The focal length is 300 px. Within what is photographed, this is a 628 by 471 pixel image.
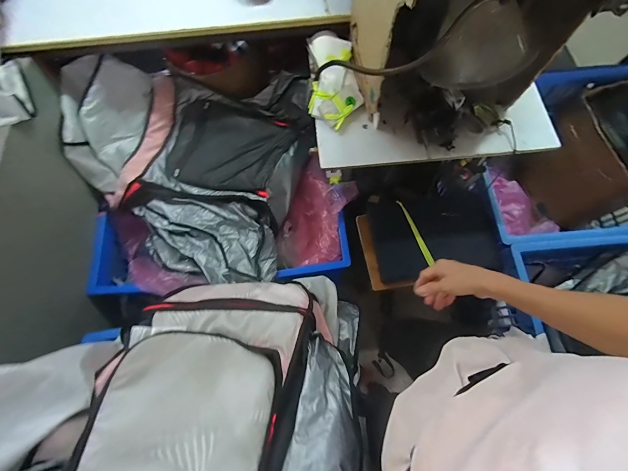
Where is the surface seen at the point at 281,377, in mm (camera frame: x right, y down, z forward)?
(-61, 265, 552)

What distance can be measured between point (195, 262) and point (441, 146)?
2.475 feet

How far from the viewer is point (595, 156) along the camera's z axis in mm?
1058

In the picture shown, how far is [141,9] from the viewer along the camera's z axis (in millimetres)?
970

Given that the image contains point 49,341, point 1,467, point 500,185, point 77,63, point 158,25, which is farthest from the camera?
point 500,185

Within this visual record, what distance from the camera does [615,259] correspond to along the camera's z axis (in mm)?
847

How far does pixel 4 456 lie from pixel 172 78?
1.001m

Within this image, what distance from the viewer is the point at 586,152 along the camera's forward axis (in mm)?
1072

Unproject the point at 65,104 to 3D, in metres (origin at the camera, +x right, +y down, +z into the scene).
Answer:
(-0.718, -0.378, 0.857)

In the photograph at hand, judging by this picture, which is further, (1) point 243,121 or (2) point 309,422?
(1) point 243,121

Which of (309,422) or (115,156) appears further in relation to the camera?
(115,156)

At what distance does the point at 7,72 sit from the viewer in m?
0.728

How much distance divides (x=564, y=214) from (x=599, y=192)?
233 mm

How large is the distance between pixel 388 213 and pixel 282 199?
52.6 cm

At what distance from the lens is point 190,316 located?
648mm

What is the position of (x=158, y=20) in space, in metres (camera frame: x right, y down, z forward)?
(-0.521, -0.720, 0.994)

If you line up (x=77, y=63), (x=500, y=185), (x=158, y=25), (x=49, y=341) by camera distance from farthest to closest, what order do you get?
(x=500, y=185) → (x=158, y=25) → (x=77, y=63) → (x=49, y=341)

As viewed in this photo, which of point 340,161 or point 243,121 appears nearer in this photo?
point 340,161

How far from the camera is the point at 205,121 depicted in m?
1.005

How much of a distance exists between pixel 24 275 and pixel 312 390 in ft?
2.496

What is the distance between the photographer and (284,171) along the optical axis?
91.2 centimetres

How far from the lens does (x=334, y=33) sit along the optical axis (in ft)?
2.678

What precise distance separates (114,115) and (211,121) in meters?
0.292
